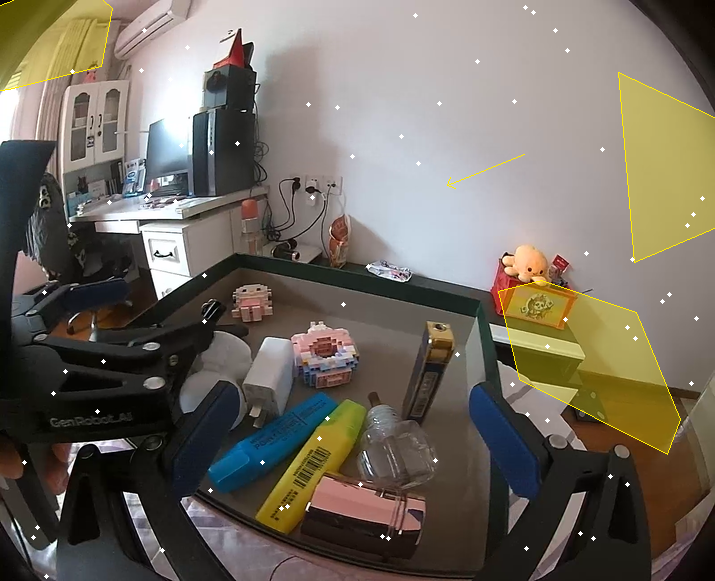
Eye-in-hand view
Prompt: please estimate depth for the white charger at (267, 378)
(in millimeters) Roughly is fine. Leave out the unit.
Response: 167

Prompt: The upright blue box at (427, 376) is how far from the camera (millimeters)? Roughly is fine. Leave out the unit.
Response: 160

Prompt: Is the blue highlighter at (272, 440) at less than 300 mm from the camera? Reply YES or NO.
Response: YES

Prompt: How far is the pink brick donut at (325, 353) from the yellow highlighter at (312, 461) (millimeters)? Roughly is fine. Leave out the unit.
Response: 92

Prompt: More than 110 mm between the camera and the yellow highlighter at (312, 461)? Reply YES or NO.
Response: YES

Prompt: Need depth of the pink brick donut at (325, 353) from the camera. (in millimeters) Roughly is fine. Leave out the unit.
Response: 219

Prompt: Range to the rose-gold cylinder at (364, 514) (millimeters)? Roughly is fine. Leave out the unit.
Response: 95

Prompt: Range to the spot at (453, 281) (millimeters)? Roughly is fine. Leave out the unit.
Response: 1173

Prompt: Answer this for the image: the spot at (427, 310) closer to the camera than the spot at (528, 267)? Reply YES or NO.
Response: YES

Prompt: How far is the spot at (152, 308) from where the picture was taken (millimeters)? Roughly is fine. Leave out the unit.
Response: 197

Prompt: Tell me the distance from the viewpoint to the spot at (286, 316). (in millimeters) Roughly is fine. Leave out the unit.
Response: 293

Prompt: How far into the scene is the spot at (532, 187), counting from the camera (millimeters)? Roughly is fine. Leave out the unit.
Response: 876

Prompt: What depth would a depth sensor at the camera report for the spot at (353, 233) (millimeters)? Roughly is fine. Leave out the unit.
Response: 1209

